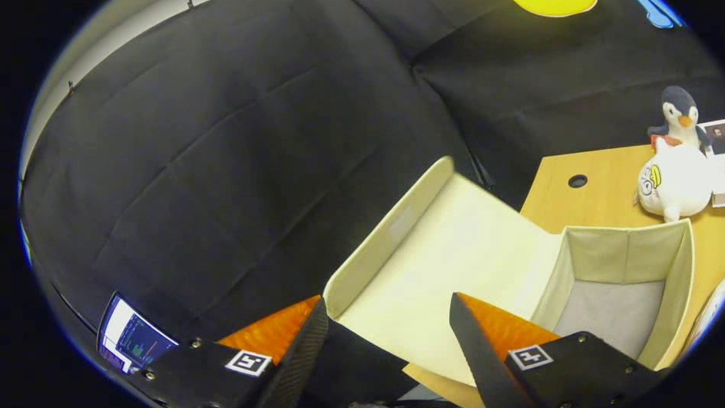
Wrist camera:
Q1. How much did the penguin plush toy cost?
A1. Can't tell from the photo.

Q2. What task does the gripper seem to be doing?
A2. Opening or closing a box's lid.

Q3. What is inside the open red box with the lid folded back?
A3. The open box is cream, not red, and looks empty.

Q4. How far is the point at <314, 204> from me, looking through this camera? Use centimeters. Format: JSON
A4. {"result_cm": 65}

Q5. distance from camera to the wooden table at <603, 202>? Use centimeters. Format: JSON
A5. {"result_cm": 38}

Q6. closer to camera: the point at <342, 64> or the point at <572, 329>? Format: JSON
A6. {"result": "point at <572, 329>"}

